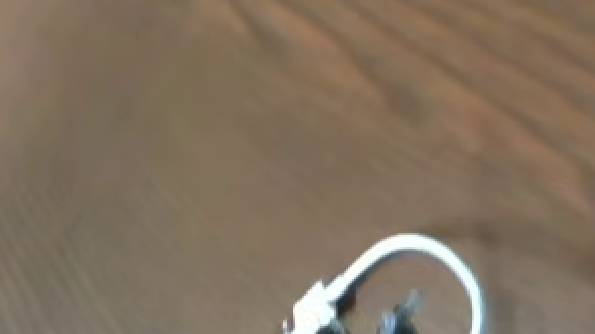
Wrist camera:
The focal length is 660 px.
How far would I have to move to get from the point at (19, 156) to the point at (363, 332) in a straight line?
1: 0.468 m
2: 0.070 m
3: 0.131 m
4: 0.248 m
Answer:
4
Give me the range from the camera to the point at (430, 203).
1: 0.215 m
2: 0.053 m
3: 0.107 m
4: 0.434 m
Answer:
1
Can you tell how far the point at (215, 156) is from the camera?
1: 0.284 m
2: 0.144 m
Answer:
1
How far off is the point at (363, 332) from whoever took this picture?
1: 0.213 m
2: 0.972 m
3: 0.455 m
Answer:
1
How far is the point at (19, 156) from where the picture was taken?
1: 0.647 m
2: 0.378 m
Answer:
2
